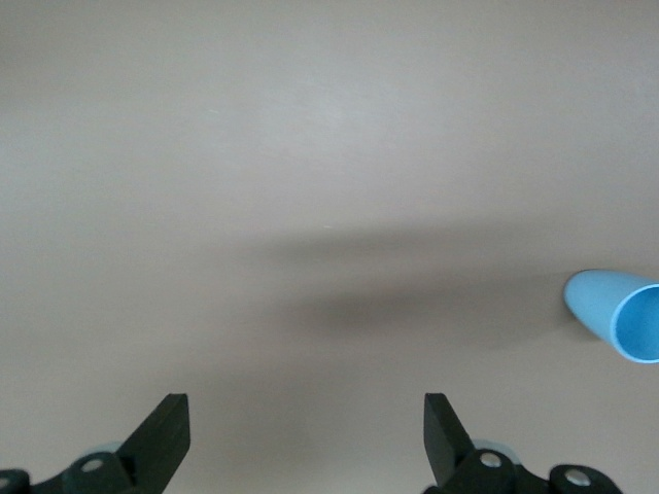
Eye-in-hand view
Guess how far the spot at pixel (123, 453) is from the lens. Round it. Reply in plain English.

Around 11 cm.

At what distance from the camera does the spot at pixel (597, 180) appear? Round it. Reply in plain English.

It's about 45 cm away.

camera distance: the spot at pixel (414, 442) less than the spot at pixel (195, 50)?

no

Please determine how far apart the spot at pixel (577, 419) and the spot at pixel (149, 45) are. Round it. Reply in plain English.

Looks like 68 cm.

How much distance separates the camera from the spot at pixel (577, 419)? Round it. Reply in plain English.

About 51 cm from the camera.

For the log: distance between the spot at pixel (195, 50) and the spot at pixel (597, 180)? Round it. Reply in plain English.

I get 47 cm.

